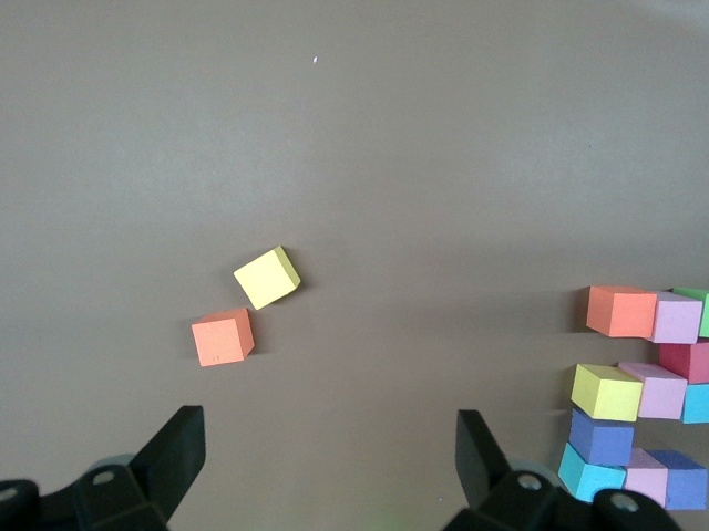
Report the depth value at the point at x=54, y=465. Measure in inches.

Approximately 26.1 inches.

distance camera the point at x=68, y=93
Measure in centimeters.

I'd estimate 57.9 centimeters.

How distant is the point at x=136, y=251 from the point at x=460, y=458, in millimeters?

591 millimeters

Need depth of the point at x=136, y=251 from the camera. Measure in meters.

Estimated at 0.614 meters.

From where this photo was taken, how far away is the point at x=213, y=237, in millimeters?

613 millimeters, roughly.

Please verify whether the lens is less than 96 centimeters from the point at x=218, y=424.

Yep.

